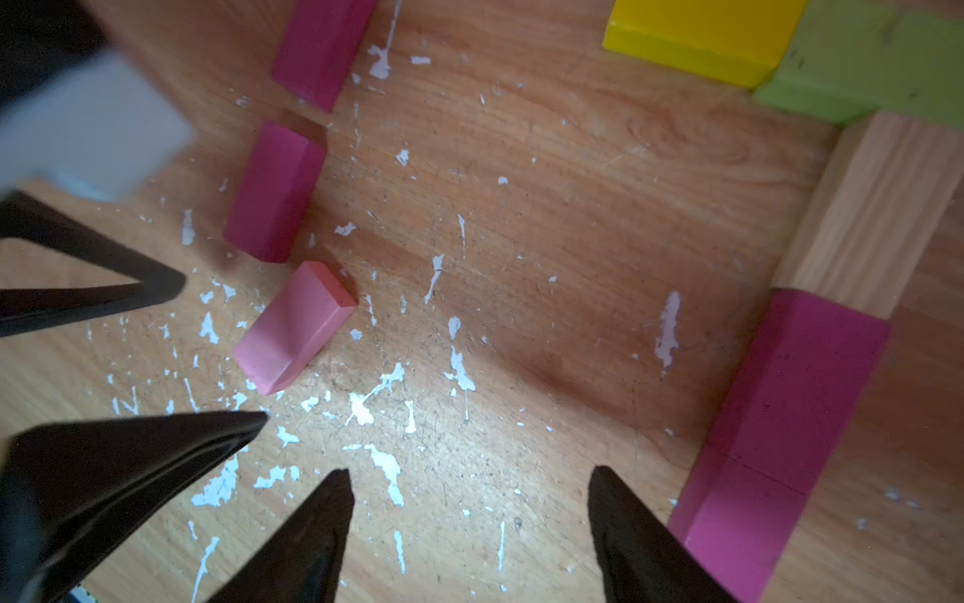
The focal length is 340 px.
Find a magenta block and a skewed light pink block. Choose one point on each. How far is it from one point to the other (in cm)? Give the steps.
Magenta block: pixel (326, 26), depth ≈ 15.9 cm
Skewed light pink block: pixel (313, 306), depth ≈ 16.3 cm
Difference across the image ≈ 12.3 cm
Depth difference = 16.3 - 15.9 = 0.4 cm
Total distance = √(difference across the image² + depth difference²) = √(12.3² + 0.4²) = 12.3 cm
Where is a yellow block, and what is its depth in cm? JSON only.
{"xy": [724, 40], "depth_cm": 12.1}
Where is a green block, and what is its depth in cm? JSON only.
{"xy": [868, 57], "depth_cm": 11.2}
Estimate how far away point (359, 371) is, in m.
0.174
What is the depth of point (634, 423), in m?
0.142
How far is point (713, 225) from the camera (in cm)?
13.4
